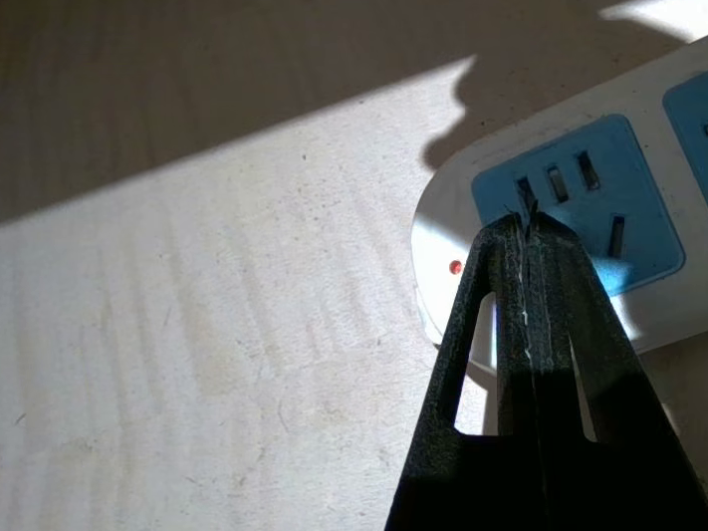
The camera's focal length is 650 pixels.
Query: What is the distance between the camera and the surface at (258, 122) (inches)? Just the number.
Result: 8
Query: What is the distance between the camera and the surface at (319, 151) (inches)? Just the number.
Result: 8
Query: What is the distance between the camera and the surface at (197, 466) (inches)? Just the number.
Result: 7
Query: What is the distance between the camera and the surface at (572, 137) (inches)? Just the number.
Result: 5
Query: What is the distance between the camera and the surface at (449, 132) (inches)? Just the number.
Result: 7
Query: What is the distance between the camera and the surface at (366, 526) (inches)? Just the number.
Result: 6
